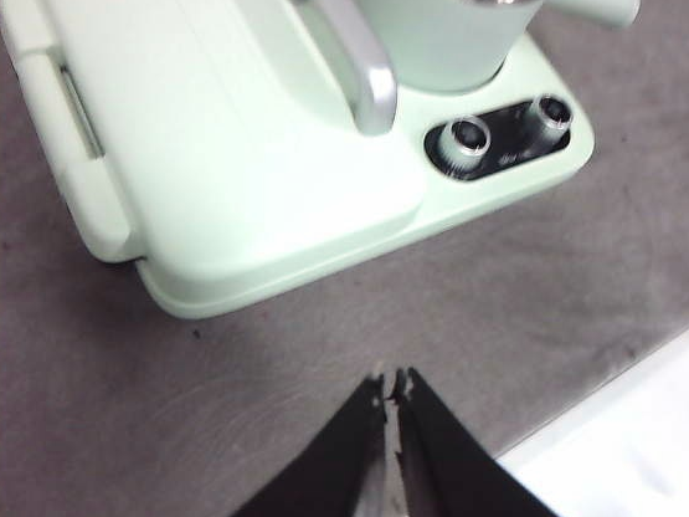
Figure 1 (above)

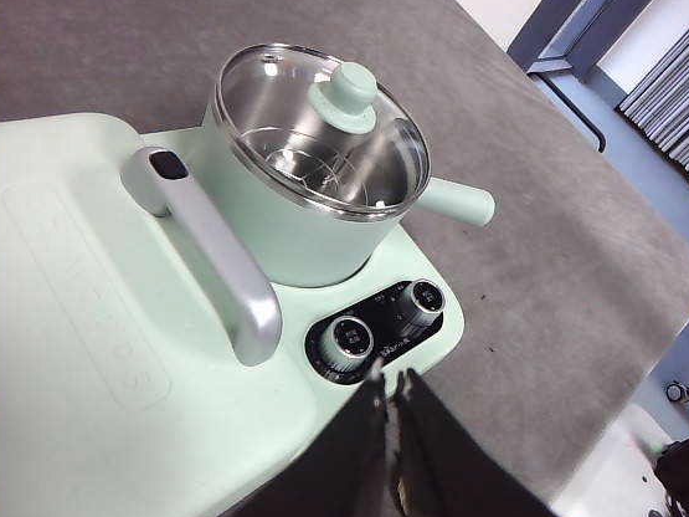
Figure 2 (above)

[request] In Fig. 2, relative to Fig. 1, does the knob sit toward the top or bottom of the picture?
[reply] bottom
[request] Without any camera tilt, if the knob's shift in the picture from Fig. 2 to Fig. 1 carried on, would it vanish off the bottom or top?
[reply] top
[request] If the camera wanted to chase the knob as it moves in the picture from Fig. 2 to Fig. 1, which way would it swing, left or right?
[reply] right
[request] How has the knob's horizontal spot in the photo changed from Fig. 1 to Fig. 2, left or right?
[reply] left
